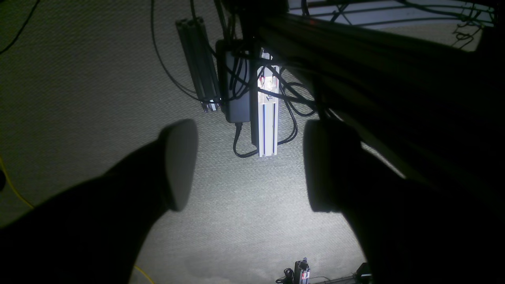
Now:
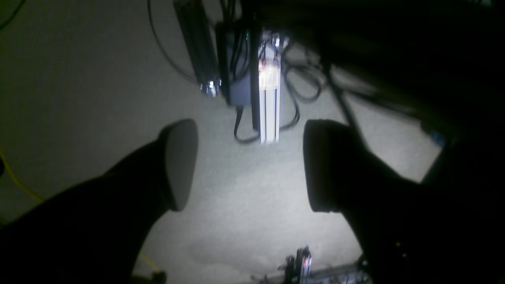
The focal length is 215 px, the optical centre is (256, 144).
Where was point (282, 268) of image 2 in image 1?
[280, 281]
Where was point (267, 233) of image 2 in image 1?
[265, 245]
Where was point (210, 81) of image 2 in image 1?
[210, 98]
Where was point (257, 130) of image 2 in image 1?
[256, 145]
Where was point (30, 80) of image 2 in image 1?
[34, 96]
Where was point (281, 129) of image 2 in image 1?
[279, 144]
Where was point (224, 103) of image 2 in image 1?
[224, 119]
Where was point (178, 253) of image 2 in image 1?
[175, 266]
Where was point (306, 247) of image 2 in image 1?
[304, 260]
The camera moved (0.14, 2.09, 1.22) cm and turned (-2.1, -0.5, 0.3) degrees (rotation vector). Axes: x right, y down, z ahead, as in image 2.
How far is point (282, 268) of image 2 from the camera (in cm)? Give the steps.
Same point in image 1: (280, 281)
Lens distortion: small
With the camera's turn undone = (280, 281) rotated by (2.1, 0.5, -0.3) degrees = (282, 270)
Disparity in y = 270 - 268 = 2 px, too small to triangulate
Estimated depth ≈ 136.7 cm
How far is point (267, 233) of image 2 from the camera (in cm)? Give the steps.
Same point in image 1: (265, 245)
Lens distortion: small
With the camera's turn undone = (265, 245) rotated by (2.1, 0.5, -0.3) degrees = (267, 236)
Disparity in y = 236 - 233 = 3 px, too small to triangulate
Estimated depth ≈ 110.9 cm
